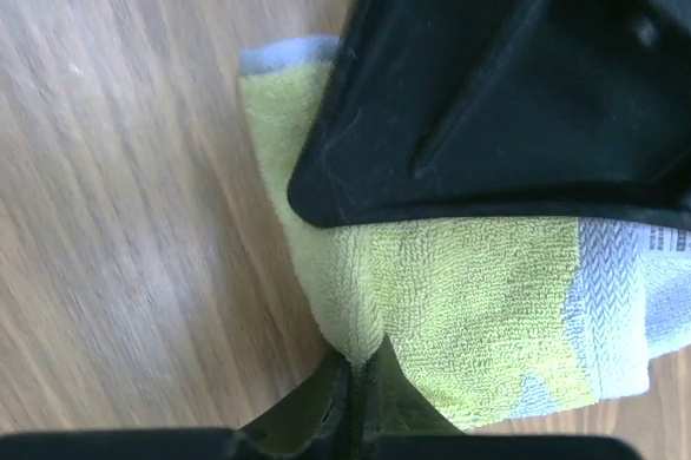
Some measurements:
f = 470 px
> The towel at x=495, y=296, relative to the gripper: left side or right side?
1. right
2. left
1. right
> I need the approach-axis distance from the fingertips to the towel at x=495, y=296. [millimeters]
10 millimeters
